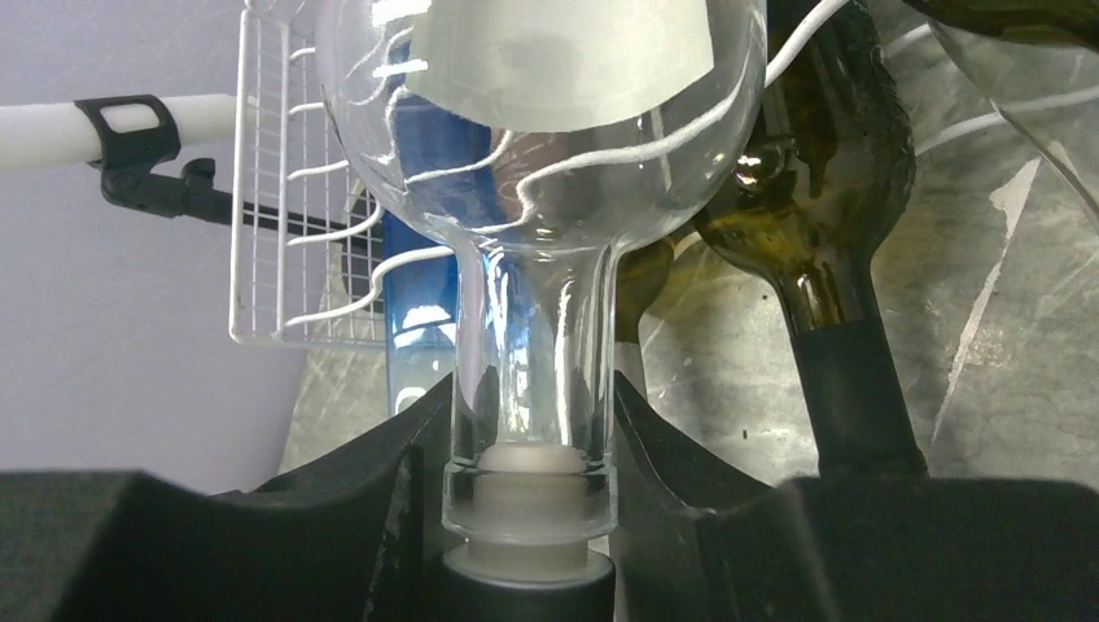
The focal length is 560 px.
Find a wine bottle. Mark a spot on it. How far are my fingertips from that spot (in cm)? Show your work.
Where the fingertips would meet: pixel (537, 379), depth ≈ 14.9 cm
Wine bottle: pixel (798, 217), depth ≈ 17.6 cm
Forward = object depth - fingertip depth = 17.6 - 14.9 = 2.7 cm
Right of the fingertips ≈ 8.1 cm
Down from the fingertips ≈ -4.7 cm
Distance = sqrt(forward^2 + right^2 + down^2) = sqrt(2.7^2 + 8.1^2 + (-4.7)^2) = 9.7 cm
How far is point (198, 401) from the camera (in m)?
0.54
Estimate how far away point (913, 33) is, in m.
0.21
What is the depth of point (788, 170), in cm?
17.5
